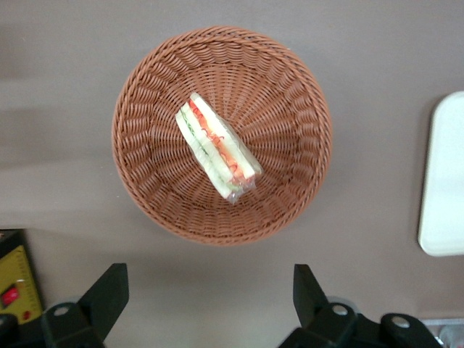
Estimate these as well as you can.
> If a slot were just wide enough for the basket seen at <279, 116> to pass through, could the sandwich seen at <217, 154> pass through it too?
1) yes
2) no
1) yes
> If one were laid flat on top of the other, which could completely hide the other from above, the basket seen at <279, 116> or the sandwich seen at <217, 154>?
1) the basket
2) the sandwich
1) the basket
